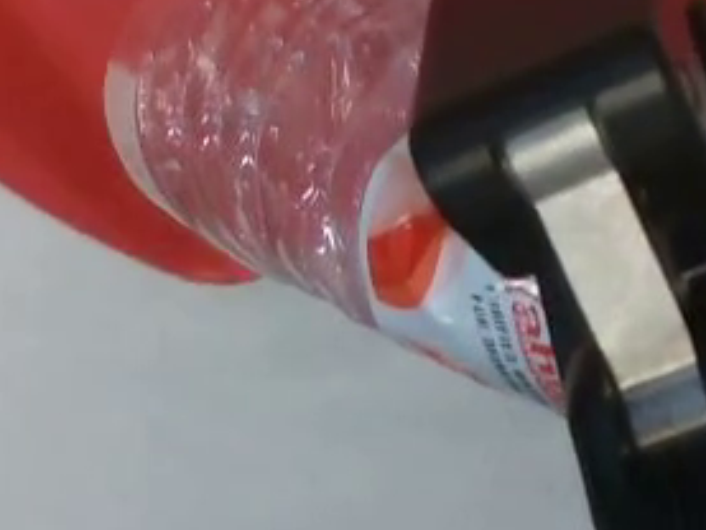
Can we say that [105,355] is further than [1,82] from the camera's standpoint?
Yes

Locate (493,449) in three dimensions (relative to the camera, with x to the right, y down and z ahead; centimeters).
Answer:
(5.3, 7.0, 58.5)

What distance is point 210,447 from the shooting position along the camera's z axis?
0.63 metres

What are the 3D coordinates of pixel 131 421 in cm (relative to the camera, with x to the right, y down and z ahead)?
(-8.7, 6.2, 62.6)

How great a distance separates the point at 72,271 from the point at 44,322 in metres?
0.03

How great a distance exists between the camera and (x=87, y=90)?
0.51 m

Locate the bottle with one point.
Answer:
(276, 128)

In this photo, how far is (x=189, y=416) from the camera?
61.5cm

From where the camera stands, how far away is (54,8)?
0.49 metres

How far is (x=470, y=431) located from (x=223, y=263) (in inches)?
4.73

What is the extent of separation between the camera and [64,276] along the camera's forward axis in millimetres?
576

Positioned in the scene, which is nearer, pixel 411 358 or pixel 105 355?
pixel 411 358

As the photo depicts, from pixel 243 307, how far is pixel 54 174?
91mm

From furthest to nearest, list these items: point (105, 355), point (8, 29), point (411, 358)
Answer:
1. point (105, 355)
2. point (411, 358)
3. point (8, 29)

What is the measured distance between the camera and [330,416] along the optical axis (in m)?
0.59

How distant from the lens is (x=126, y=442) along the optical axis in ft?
2.09

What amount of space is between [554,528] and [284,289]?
15.3cm

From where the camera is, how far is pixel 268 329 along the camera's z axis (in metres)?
0.57
